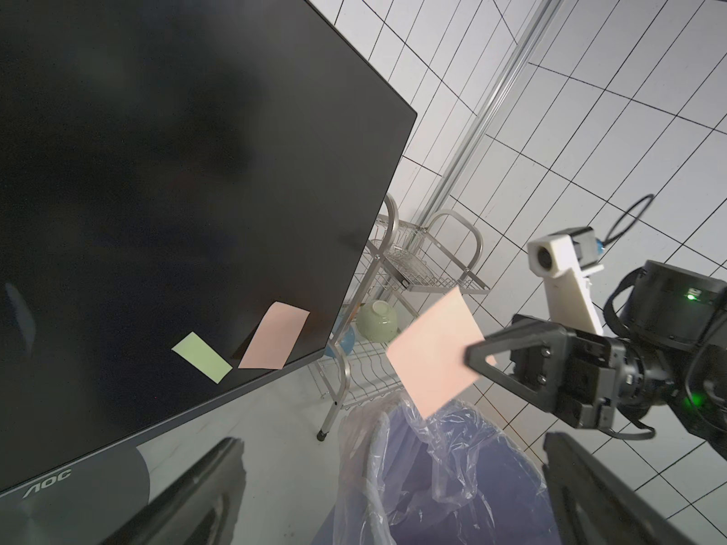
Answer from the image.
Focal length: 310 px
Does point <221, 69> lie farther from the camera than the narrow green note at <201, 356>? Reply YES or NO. NO
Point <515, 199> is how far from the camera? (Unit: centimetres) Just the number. 72.6
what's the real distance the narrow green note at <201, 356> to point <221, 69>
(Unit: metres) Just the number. 0.224
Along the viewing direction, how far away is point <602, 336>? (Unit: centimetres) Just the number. 20.9
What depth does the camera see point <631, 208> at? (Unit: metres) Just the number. 0.554
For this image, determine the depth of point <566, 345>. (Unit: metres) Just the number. 0.218
